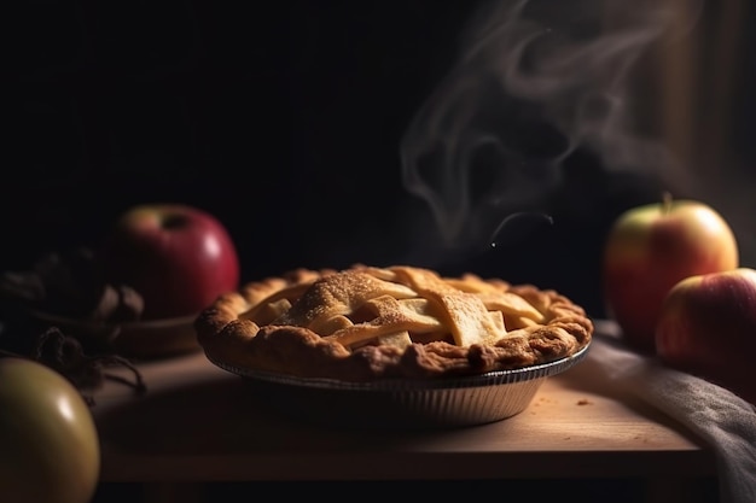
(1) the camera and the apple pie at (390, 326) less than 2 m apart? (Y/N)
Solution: Y.
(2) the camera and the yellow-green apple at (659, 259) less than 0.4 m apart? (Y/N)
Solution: N.
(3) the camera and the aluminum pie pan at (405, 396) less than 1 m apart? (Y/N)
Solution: Y.
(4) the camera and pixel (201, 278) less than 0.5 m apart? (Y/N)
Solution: N.
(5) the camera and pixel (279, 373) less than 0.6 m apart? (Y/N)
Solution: N.
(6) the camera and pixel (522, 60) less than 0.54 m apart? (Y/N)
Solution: N.
